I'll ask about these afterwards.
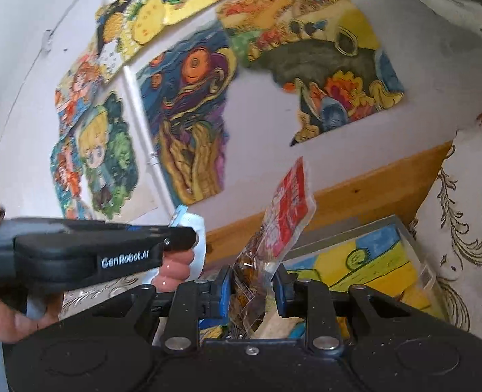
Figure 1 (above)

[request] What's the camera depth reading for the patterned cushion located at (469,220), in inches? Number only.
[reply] 6.8
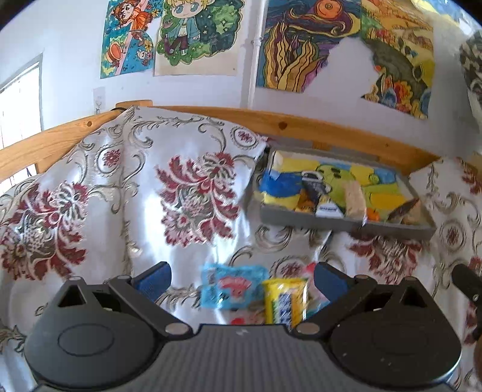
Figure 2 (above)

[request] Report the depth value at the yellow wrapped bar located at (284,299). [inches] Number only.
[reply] 9.6
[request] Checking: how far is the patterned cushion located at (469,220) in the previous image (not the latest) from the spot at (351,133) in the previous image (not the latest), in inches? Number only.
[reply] 10.7
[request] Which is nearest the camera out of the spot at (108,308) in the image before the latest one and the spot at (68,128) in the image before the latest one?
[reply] spot at (108,308) in the image before the latest one
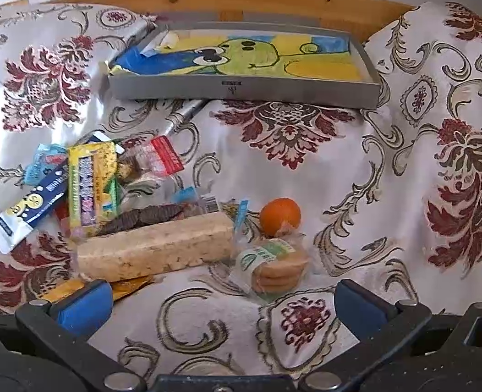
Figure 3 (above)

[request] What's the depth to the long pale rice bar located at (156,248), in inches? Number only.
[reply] 9.9
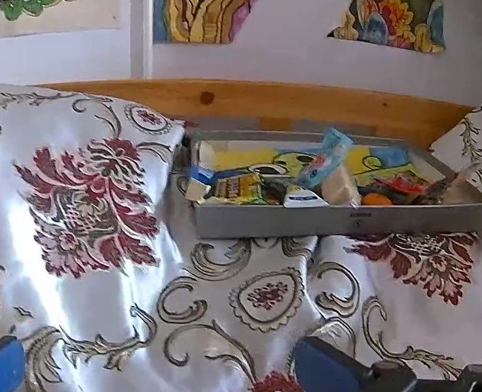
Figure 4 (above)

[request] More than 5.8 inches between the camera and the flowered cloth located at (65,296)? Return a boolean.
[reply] True
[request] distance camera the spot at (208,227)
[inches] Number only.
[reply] 16.5
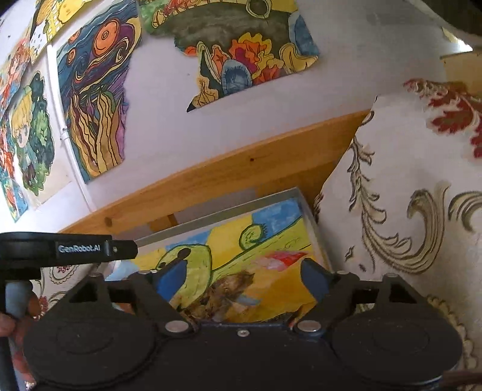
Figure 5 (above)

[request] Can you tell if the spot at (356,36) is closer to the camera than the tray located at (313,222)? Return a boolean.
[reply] False
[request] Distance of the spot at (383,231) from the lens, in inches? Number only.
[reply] 5.8
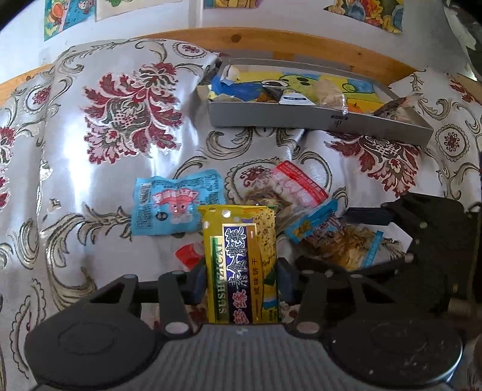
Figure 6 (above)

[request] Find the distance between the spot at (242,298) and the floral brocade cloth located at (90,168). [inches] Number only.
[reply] 7.8
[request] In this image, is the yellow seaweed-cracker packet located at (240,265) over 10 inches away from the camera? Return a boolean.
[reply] False
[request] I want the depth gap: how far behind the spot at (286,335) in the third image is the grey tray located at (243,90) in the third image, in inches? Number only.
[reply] 7.8
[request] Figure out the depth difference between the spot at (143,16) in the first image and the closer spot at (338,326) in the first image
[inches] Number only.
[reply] 17.7
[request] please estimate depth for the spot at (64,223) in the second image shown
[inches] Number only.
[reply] 9.6
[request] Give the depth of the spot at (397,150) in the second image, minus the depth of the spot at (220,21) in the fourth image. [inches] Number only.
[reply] -7.3
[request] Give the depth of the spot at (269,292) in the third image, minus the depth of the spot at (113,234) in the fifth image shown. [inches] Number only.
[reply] -5.4
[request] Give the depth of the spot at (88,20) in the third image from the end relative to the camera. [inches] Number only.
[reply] 25.1
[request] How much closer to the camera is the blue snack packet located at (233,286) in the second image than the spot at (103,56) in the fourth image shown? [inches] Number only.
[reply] 14.7
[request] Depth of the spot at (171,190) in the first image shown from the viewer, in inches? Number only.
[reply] 22.2
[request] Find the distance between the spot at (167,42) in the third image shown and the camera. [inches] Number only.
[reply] 22.5
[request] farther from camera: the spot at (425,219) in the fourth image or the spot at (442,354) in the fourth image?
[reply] spot at (425,219) in the fourth image
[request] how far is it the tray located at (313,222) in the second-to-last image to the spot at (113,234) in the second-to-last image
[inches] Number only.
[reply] 13.9
